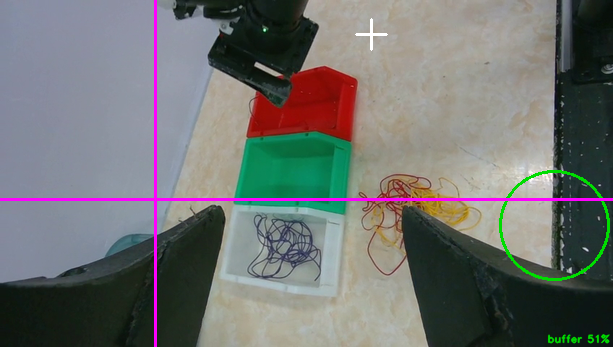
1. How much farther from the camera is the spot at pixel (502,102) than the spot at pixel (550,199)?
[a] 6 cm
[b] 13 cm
[a] 6 cm
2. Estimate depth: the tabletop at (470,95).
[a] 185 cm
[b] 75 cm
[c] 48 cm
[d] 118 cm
[c] 48 cm
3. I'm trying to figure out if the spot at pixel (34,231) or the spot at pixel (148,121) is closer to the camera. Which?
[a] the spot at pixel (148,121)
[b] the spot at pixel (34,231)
[b] the spot at pixel (34,231)
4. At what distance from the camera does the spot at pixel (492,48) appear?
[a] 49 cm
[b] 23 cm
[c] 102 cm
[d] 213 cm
[a] 49 cm
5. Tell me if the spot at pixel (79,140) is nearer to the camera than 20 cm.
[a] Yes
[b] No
[b] No
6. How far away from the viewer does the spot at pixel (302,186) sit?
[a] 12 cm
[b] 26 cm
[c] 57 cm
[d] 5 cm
[c] 57 cm
